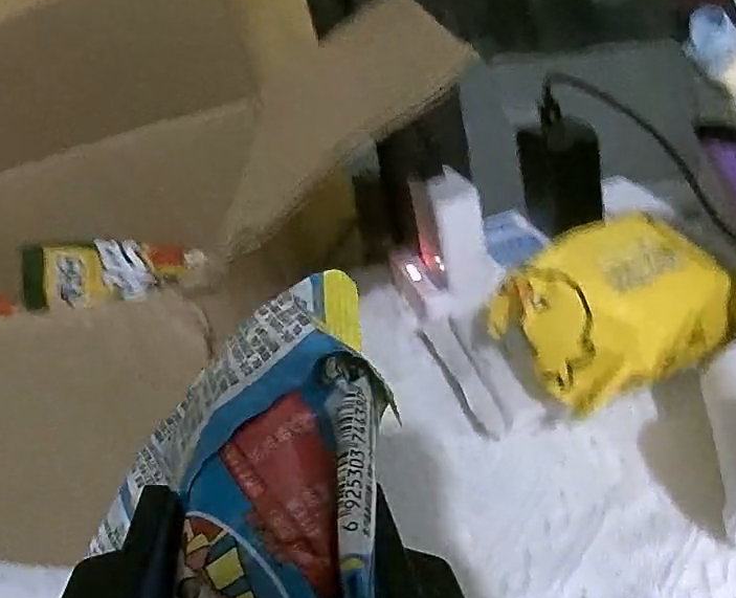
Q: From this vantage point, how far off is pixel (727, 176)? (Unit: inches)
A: 10.2 inches
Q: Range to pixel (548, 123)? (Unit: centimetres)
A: 36.0 centimetres
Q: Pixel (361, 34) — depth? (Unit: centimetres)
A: 32.8 centimetres
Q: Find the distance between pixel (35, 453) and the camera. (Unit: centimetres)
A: 22.4 centimetres
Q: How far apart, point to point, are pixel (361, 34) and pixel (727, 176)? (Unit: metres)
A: 0.199 metres
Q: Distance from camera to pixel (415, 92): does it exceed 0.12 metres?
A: yes
